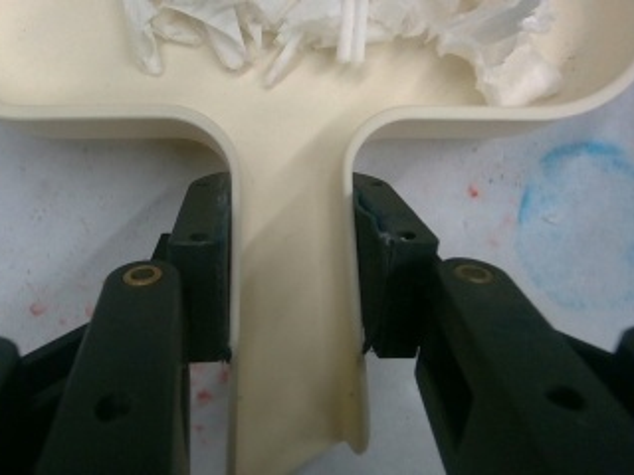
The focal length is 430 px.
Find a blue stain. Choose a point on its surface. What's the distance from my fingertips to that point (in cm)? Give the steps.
Where the fingertips would meet: pixel (282, 219), depth ≈ 10.8 cm
Blue stain: pixel (591, 236), depth ≈ 12.5 cm
Forward = object depth - fingertip depth = 12.5 - 10.8 = 1.7 cm
Right of the fingertips ≈ 9.1 cm
Down from the fingertips ≈ 0.4 cm
Straight-line distance = √(forward² + right² + down²) = √(1.7² + 9.1² + 0.4²) = 9.3 cm
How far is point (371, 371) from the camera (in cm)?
11.3
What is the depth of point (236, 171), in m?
0.094
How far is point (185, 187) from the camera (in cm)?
11.7
